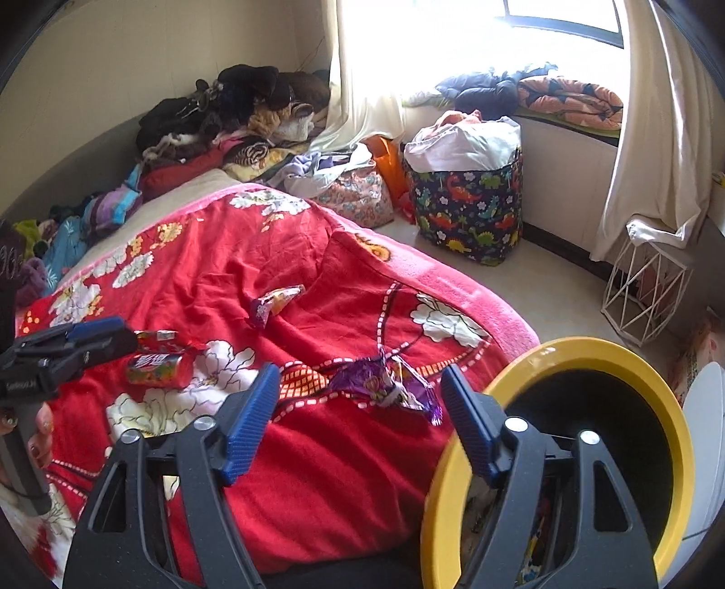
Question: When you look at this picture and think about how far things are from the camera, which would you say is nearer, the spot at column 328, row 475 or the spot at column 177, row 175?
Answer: The spot at column 328, row 475

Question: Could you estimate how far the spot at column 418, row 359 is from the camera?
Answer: Approx. 23.3 centimetres

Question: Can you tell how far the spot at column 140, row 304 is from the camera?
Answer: Approx. 29.7 centimetres

